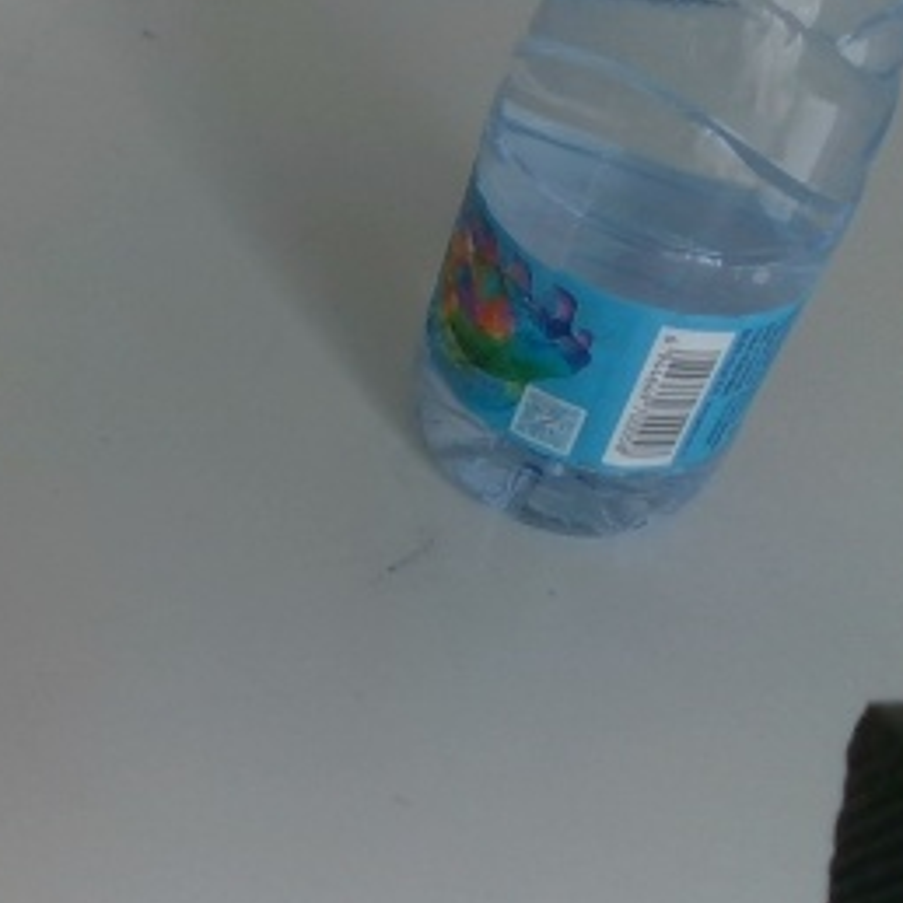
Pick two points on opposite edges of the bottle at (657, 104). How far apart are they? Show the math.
Physical size ≈ 6.2 cm
Opposite edges: (518, 49), (862, 187)
Size in the image = √((862 − 518)² + (187 − 49)²) = 371 px
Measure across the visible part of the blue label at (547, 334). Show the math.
Physical size ≈ 6.0 cm
Opposite edges: (435, 293), (747, 407)
Size in the image = √((747 − 435)² + (407 − 293)²) = 332 px
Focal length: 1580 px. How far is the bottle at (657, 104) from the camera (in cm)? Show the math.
Distance from the camera = focal length × physical size ÷ size in the image = 1580 × 6.2 ÷ 371 = 26.4 cm
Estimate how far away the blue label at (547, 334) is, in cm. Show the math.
Distance from the camera = focal length × physical size ÷ size in the image = 1580 × 6.0 ÷ 332 = 28.6 cm
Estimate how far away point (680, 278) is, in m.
0.262
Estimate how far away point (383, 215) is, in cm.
37.4
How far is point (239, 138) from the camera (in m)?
0.386
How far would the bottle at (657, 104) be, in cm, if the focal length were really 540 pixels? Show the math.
Distance from the camera = focal length × physical size ÷ size in the image = 540 × 6.2 ÷ 371 = 9.0 cm
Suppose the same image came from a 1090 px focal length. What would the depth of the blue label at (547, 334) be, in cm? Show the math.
Distance from the camera = focal length × physical size ÷ size in the image = 1090 × 6.0 ÷ 332 = 19.7 cm
